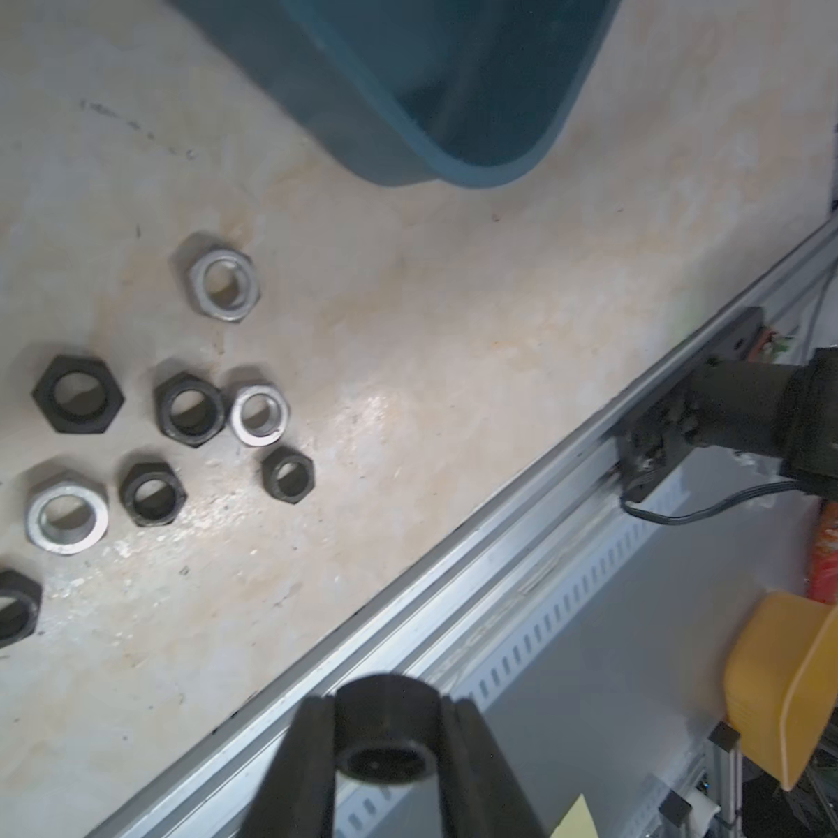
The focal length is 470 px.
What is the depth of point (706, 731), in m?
0.60
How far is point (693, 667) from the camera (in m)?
0.52
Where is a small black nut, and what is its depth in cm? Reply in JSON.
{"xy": [154, 510], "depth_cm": 17.9}
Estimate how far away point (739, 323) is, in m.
0.39
